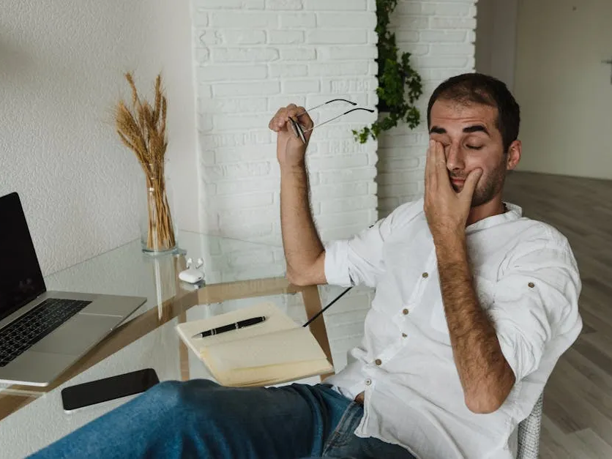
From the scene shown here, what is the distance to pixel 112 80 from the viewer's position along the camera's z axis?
214 cm

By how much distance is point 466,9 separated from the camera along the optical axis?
3.07 meters

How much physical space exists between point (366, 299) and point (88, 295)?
70cm

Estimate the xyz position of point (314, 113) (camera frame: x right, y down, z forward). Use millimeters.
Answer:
(34, -461, 2672)

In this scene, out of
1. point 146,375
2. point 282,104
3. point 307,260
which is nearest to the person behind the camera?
point 146,375

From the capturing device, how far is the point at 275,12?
8.23 ft

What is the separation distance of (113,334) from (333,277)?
0.57 meters

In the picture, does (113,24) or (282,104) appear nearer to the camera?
(113,24)

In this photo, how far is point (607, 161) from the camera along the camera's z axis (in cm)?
590

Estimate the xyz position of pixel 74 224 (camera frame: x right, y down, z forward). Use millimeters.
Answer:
(-714, -16, 2070)

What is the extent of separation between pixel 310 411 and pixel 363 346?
0.28 m

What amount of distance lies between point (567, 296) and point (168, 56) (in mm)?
1633

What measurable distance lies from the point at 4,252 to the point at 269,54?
1.34 metres

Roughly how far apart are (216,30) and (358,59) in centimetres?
60

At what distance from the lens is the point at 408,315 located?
4.80 feet

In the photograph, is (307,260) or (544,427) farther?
(544,427)

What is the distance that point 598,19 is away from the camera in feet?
18.4

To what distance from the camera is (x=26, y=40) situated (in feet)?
6.07

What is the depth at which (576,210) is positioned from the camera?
197 inches

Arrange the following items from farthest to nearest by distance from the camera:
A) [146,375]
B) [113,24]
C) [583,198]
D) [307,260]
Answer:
[583,198] > [113,24] > [307,260] > [146,375]

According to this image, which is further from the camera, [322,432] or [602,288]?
[602,288]

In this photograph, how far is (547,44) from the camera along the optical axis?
5.97m

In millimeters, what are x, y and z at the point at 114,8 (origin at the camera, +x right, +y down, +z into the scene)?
(-605, -698, 2121)
